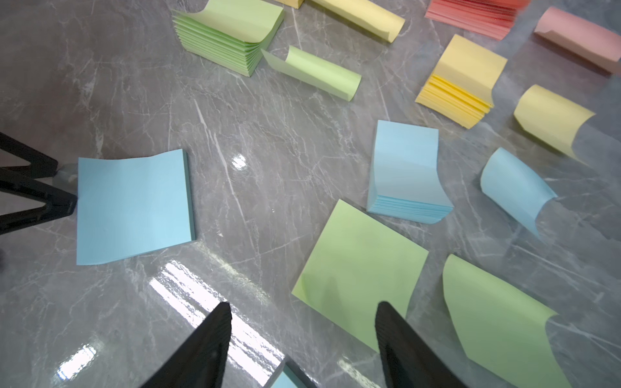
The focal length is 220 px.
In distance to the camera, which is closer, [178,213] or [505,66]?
[178,213]

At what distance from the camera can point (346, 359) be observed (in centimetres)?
15.8

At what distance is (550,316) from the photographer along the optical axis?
0.521ft

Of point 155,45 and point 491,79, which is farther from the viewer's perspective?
point 155,45

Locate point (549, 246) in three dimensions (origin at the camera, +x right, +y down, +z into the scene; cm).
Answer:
(19.3, 4.2, 17.0)

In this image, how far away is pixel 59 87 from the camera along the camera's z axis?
0.721ft

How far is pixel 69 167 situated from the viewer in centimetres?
20.1

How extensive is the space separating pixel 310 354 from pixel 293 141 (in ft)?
0.52

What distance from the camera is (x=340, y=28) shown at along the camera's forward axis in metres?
0.22

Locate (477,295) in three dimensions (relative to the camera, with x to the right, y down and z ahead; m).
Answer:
(0.129, 0.074, 0.162)

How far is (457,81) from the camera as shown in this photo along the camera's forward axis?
0.617ft

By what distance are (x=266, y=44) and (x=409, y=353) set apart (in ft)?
0.81

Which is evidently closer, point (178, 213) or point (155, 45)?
point (178, 213)

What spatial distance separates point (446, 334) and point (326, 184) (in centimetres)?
13.8

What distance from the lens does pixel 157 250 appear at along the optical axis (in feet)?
0.60

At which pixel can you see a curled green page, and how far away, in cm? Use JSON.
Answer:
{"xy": [497, 319], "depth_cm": 15.9}

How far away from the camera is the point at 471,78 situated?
197 millimetres

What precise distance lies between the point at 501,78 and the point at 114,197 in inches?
14.09
